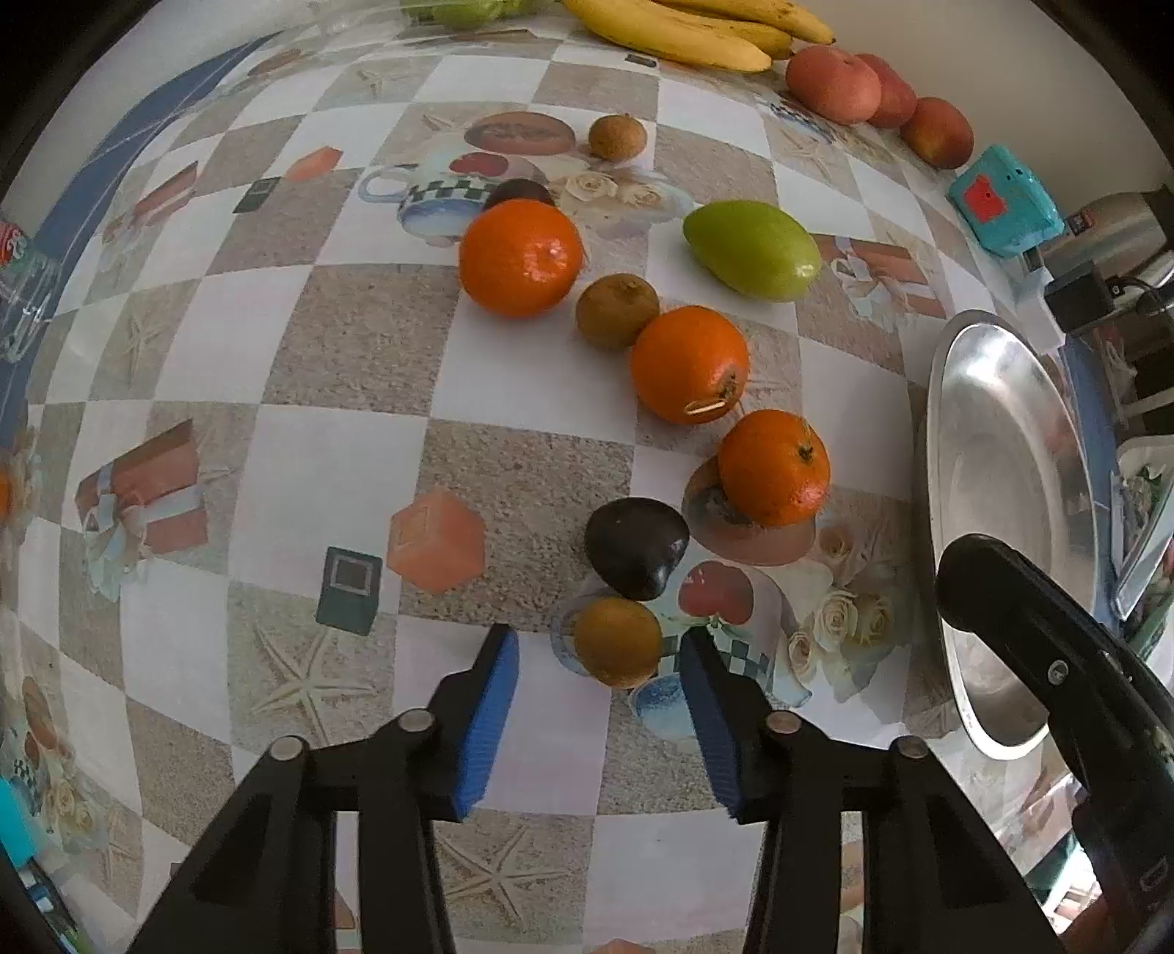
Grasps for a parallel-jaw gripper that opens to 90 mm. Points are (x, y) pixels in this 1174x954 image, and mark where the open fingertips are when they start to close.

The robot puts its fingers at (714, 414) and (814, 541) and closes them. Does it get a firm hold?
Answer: No

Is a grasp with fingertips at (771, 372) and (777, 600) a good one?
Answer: Yes

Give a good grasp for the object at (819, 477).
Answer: [[760, 561], [771, 402]]

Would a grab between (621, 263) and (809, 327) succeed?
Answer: No

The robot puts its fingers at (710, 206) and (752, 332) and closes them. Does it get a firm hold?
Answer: Yes

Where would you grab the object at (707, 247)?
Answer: [[649, 232], [821, 291]]

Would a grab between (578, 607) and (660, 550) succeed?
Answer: No

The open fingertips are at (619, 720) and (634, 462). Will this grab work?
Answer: Yes

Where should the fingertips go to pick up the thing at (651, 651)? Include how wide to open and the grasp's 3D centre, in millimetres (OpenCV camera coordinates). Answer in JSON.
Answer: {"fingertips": [[542, 583], [698, 598]], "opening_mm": 48, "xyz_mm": [8, 22, 132]}

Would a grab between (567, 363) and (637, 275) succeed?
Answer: Yes

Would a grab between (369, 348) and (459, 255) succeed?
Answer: No

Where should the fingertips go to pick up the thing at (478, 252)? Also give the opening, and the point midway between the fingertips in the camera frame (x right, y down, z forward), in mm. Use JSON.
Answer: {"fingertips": [[548, 373], [659, 272]], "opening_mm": 59, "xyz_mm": [5, -66, 139]}

